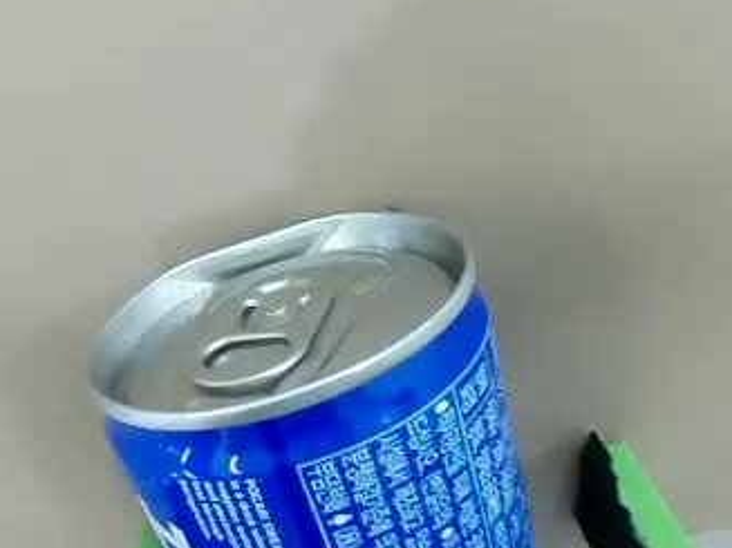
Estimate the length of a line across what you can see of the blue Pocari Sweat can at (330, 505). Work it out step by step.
True size ≈ 4.5 cm
Edge pixels: (163, 539), (518, 467)
Size in the image = sqrt((518 - 163)^2 + (539 - 467)^2) = 362 px
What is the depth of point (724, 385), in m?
0.135
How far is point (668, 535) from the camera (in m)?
0.109
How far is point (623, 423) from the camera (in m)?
0.138
